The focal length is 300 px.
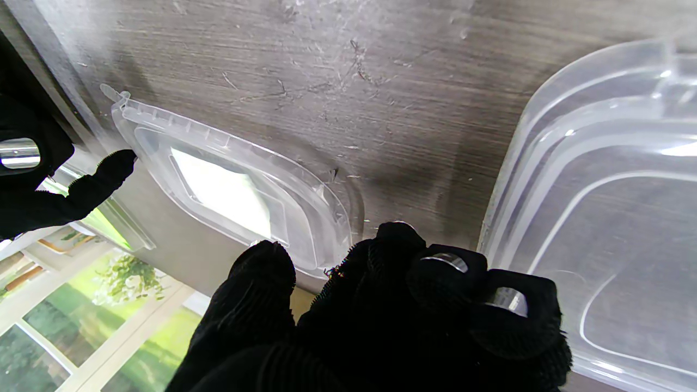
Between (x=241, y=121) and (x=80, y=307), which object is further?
(x=80, y=307)

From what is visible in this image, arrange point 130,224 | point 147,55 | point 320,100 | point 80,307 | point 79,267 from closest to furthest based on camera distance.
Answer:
point 320,100 → point 147,55 → point 130,224 → point 80,307 → point 79,267

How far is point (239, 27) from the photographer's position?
10.7 cm

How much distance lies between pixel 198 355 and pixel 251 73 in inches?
4.04

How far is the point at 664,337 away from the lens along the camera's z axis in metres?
0.114

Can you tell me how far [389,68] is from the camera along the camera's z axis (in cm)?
9.2

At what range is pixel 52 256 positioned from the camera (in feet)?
2.448

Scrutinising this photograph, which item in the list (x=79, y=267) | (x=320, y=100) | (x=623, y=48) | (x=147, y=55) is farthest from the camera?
(x=79, y=267)

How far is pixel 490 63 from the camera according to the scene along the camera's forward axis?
0.078 meters

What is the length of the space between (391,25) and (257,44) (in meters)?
0.053

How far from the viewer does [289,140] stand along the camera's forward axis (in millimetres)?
139

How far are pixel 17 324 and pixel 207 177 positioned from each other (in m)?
0.725

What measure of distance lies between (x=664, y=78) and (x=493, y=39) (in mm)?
37

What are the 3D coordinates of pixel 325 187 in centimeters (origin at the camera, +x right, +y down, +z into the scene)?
(-0.8, -1.0, 15.2)

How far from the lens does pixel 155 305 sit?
1.904 ft

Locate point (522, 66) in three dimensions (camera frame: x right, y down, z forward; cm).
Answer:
(4.6, -3.6, 7.5)

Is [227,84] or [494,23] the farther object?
[227,84]

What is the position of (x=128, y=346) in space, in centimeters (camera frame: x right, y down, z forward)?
(-37.4, 24.4, 52.1)

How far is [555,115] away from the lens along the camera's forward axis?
7.9 centimetres

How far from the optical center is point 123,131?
0.217 m

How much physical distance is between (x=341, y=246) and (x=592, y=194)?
4.86 inches
